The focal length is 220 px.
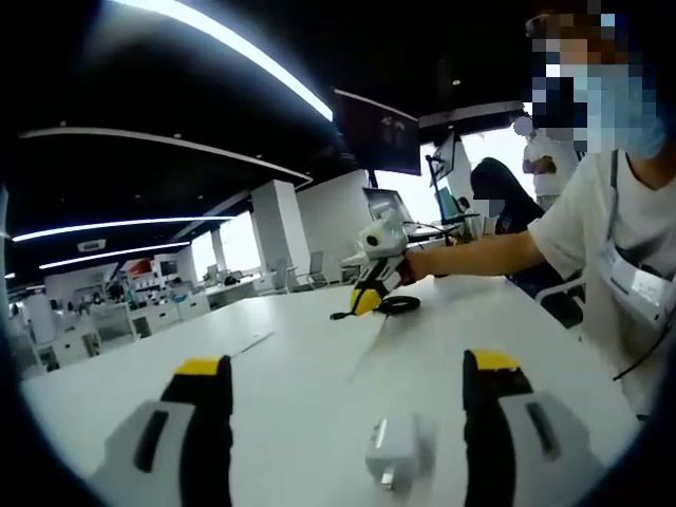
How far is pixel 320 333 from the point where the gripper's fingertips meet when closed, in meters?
0.359

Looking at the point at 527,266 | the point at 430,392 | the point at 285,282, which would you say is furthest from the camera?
the point at 285,282

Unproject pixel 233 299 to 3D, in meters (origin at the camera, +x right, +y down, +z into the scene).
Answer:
(-1.558, 0.660, 2.866)

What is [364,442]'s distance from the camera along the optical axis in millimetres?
145

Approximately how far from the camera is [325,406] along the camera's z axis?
21.2 cm

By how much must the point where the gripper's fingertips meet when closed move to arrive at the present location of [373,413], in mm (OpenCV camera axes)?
(33, 114, 60)

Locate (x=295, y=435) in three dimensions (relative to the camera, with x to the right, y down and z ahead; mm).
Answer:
(-48, 184, 165)

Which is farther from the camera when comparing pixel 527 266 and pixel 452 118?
pixel 452 118

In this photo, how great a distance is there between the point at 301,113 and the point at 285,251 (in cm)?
268.5

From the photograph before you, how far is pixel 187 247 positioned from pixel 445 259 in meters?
7.458

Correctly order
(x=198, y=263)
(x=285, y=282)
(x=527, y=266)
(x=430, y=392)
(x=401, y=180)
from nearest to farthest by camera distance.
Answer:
(x=430, y=392) → (x=527, y=266) → (x=285, y=282) → (x=401, y=180) → (x=198, y=263)

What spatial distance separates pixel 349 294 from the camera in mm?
772

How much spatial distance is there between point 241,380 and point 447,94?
12.581ft

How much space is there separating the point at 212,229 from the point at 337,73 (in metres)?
5.674

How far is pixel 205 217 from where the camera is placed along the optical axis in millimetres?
5110

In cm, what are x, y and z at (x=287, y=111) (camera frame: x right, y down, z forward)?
(-79.5, -202.9, 266.3)

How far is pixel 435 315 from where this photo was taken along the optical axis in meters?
0.393

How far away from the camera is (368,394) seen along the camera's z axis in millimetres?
220

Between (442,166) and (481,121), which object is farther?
(481,121)

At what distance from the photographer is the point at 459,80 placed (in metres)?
2.046

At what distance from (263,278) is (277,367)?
2922 mm

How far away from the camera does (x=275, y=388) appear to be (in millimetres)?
264

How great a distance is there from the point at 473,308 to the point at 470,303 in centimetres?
3.0

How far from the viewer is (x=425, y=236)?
0.877m

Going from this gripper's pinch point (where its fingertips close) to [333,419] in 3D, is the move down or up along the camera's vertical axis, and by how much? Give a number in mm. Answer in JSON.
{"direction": "down", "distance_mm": 124}

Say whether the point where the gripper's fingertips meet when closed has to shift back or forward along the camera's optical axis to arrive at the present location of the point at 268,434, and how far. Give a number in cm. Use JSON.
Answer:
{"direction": "forward", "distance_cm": 4.2}

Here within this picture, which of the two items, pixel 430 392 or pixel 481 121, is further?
pixel 481 121
